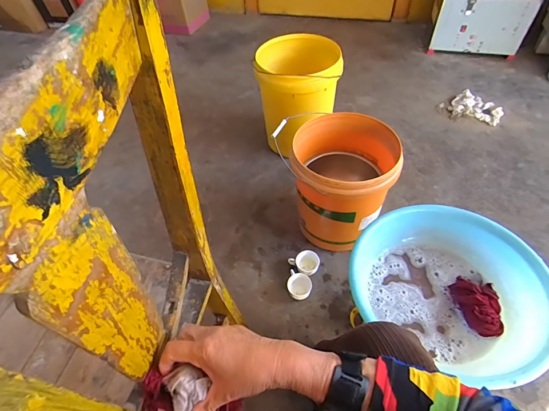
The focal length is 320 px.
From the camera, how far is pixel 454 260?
70.3 cm

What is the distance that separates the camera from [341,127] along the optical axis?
99.8cm

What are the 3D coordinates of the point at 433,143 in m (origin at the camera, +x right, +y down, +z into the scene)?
(0.686, -0.268, 1.381)

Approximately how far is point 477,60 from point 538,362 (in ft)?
6.235

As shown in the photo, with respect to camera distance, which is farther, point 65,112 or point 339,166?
point 339,166

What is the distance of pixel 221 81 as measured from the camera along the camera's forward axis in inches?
71.22

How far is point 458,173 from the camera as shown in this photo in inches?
48.28

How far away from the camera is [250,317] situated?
0.911m

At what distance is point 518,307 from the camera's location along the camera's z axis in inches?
23.24

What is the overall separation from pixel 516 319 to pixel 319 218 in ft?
1.748

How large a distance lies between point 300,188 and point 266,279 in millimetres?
308

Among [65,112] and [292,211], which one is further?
[292,211]

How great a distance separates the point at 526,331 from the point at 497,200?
72.8cm

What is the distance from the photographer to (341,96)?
5.482 ft

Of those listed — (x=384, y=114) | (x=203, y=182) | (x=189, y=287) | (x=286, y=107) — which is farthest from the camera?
(x=384, y=114)

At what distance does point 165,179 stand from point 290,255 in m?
0.749

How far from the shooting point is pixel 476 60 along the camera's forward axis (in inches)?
72.71

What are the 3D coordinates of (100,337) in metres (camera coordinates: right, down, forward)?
(-0.120, 0.092, 0.223)

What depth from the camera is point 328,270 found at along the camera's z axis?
39.87 inches

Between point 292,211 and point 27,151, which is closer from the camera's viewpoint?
point 27,151

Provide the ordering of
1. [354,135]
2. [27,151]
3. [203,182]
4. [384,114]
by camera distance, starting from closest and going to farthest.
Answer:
[27,151] < [354,135] < [203,182] < [384,114]

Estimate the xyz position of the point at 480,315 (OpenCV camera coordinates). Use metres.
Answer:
(0.380, 0.204, 0.579)

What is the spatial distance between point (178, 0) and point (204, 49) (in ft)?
1.169
